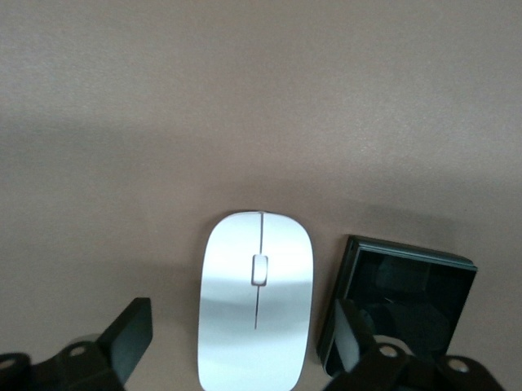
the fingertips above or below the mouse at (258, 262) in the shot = below
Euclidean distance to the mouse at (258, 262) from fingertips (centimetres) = 3.3
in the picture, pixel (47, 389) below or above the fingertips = below
